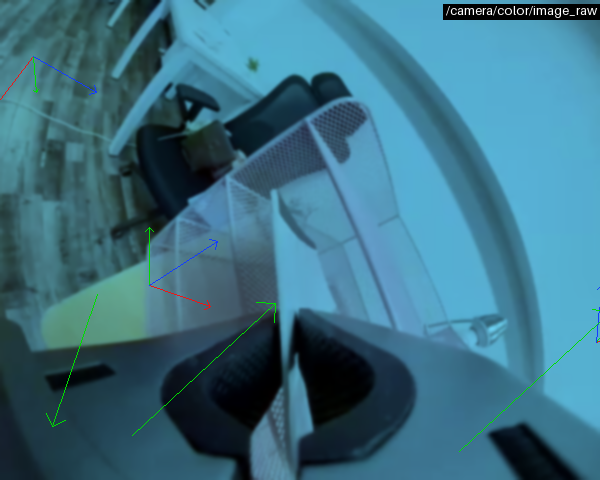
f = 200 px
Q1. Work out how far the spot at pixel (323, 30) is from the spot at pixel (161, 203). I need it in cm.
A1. 135.6

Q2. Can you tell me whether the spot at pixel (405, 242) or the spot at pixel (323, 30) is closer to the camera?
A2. spot at pixel (405, 242)

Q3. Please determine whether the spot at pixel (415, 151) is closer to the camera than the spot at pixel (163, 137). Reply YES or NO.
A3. NO

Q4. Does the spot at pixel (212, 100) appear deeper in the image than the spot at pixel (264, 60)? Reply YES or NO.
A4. NO

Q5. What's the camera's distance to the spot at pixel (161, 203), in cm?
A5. 63.6

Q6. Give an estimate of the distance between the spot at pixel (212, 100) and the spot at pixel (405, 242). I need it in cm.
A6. 94.2

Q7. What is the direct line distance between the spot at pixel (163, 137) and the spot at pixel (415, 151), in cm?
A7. 111.2

